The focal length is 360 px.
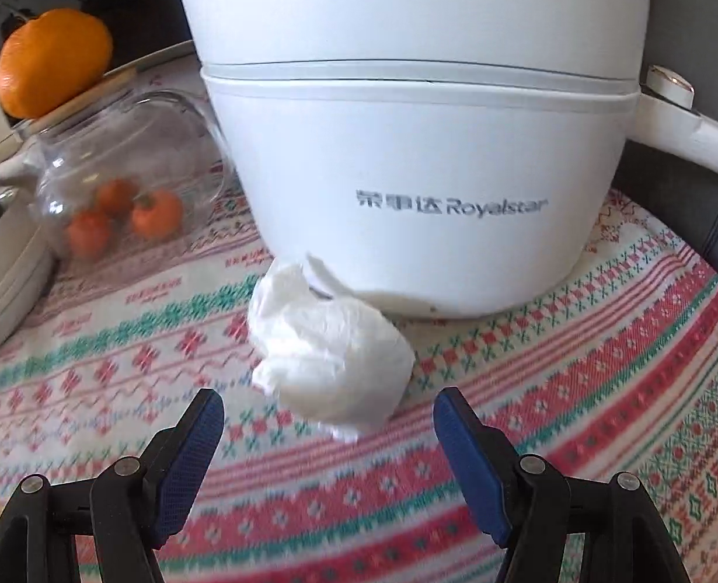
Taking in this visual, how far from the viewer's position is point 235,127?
12.9 cm

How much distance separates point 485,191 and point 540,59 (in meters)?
0.046

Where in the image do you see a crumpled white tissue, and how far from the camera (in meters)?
(328, 352), 0.117 meters

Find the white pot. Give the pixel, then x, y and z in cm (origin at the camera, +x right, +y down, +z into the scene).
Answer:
(415, 153), at (1.7, -4.0, 9.9)

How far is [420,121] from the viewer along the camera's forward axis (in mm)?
91

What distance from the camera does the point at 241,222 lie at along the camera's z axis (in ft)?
0.764

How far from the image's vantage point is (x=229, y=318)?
180 mm

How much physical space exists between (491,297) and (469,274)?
21 mm

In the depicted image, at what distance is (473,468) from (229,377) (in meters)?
0.118

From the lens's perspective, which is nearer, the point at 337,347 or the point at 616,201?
the point at 337,347

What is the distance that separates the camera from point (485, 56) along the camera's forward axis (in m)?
0.074

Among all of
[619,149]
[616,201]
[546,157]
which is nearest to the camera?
[546,157]

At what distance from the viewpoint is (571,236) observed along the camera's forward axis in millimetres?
138

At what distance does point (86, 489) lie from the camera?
5.7cm

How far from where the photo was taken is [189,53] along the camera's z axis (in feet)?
0.661

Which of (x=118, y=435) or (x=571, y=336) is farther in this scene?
(x=571, y=336)

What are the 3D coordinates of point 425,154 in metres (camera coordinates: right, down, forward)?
(0.020, -0.040, 0.099)

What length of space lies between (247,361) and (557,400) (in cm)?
14.5

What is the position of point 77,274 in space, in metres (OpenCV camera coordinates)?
(-0.214, -0.015, 0.214)
